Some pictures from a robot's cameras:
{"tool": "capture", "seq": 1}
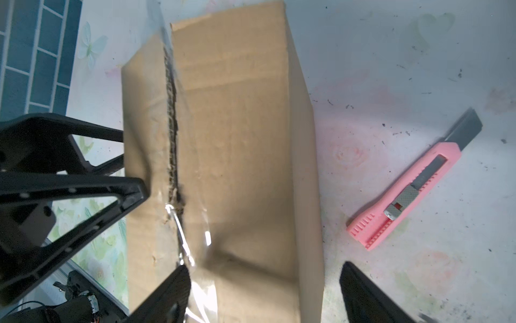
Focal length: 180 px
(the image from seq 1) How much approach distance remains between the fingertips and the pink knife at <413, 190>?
4.3 in
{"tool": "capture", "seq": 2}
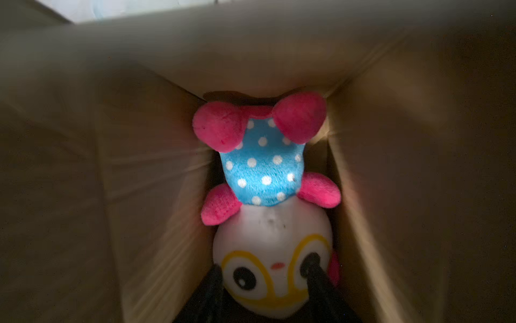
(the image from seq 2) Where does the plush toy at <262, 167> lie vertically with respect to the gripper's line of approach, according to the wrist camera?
0.8 in up
